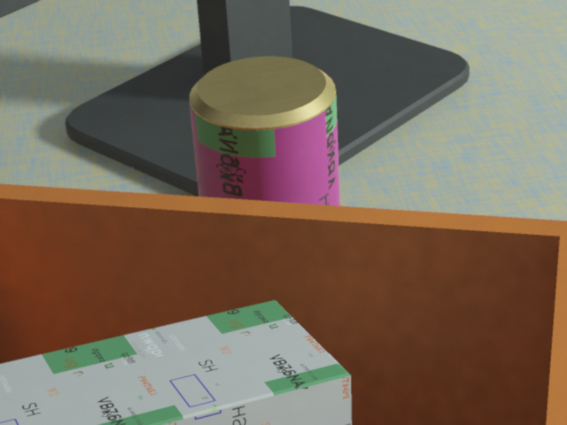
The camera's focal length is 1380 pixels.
> Identify the one closer to the camera: the surface at [561, 359] or the surface at [499, 423].
the surface at [561, 359]
> For the log: distance between the surface at [499, 423] and the surface at [561, 359]?
4.7 inches
> what is distance of the surface at [114, 193] to the camera
21.6 inches
> Work out whether the surface at [428, 162] or the surface at [356, 372] is the more distant one.
the surface at [428, 162]
> depth of the surface at [345, 102]
33.0 inches
> Does the surface at [260, 163] lie beyond 15 inches of the camera?
yes
> Kindly provide the distance between the surface at [260, 163] and the surface at [114, 193].
3.1 inches
